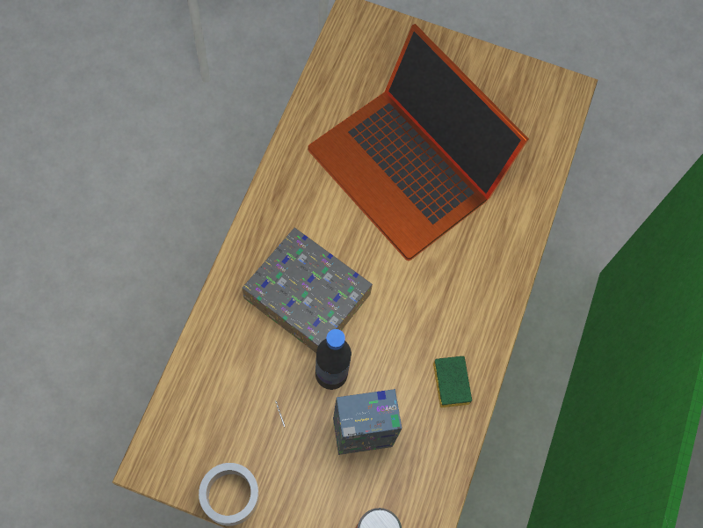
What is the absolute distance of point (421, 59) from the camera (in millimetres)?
1764

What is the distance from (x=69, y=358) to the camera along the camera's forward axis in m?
2.602

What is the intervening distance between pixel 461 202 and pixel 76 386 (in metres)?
1.338

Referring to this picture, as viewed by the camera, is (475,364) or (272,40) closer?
(475,364)

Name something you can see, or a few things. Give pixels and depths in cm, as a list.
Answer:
- sponge (452, 381): 166.2 cm

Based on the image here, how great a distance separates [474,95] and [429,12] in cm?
149.7

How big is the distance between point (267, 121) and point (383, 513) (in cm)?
169.6

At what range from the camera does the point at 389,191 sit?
5.952ft

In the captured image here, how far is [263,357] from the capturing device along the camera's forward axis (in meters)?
1.690

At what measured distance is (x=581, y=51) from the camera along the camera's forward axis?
10.079 ft

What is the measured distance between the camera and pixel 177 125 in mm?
2892

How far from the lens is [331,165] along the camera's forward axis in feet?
5.998

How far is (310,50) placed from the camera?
3.019 m

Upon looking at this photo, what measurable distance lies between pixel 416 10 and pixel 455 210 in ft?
4.918

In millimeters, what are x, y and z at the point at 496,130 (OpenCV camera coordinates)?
(272, -249, 1702)

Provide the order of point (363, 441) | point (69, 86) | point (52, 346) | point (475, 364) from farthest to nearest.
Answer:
point (69, 86)
point (52, 346)
point (475, 364)
point (363, 441)

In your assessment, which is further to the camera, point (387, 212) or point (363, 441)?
point (387, 212)

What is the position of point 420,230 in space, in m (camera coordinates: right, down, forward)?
(0.135, -0.066, 1.787)
